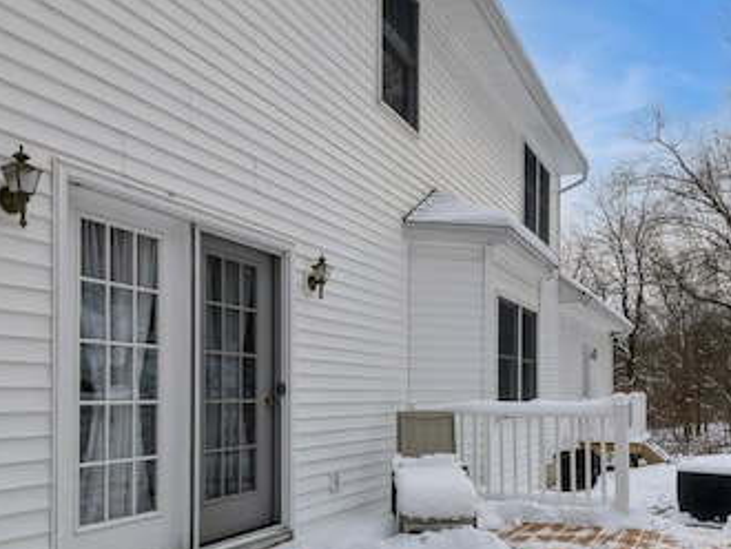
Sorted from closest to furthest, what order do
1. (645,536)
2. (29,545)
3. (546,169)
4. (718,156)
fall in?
(29,545) → (645,536) → (546,169) → (718,156)

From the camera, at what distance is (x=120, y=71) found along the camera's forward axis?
3.85 metres

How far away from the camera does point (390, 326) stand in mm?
6797

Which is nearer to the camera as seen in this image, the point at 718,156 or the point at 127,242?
the point at 127,242

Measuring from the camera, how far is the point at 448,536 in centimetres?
454

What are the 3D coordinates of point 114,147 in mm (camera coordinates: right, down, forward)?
(-1184, -590, 3753)

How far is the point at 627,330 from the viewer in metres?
18.3

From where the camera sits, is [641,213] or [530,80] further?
[641,213]

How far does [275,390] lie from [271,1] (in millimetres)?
2535

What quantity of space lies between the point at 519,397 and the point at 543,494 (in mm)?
3109

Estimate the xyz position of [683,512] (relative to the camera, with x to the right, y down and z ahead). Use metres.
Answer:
(2.63, 1.97, 6.16)

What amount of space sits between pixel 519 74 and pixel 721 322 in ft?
48.9

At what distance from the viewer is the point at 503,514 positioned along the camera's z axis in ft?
18.9

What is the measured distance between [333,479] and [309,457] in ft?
1.39

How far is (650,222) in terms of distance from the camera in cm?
2284

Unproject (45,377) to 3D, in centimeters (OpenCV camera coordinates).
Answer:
(-134, 44, 325)

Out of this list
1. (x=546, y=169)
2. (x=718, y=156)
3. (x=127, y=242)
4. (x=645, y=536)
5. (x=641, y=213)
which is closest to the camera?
(x=127, y=242)

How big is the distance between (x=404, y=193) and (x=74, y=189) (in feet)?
13.5

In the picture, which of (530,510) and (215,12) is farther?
(530,510)

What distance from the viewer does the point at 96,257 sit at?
3.75 m

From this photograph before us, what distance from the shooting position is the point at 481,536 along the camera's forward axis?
4.44 meters

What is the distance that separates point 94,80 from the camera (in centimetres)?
368

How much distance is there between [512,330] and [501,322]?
49cm
